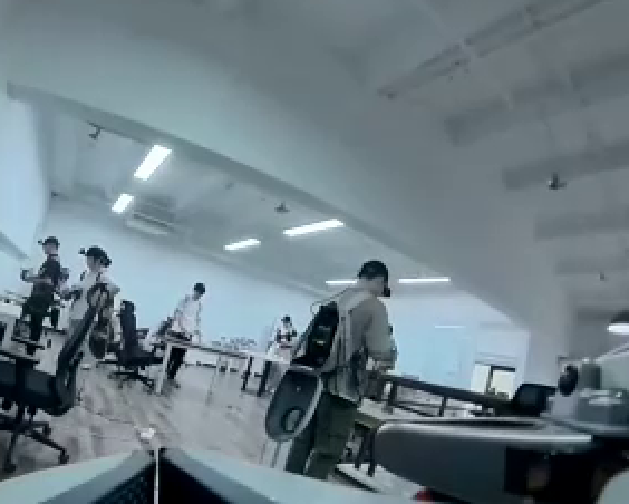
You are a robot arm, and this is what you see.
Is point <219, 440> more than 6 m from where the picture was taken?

Nope.

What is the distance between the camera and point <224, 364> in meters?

4.95 m.

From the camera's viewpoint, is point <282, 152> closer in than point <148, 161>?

Yep.

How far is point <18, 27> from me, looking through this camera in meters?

1.28 m.

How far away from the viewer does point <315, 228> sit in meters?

5.06 m.

